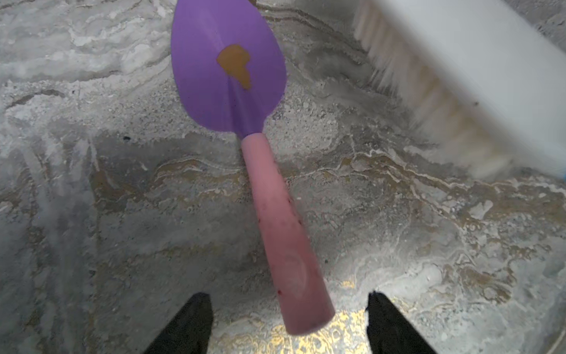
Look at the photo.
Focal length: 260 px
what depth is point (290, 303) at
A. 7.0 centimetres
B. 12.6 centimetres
B
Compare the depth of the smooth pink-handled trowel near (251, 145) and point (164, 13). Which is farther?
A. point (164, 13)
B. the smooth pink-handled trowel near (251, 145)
A
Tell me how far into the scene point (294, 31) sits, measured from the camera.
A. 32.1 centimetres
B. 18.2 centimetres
B
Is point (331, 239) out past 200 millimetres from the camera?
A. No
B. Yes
A
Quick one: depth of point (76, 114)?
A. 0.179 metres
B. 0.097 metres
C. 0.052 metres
A
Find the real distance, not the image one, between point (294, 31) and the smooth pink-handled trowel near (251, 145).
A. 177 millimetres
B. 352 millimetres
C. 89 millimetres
C
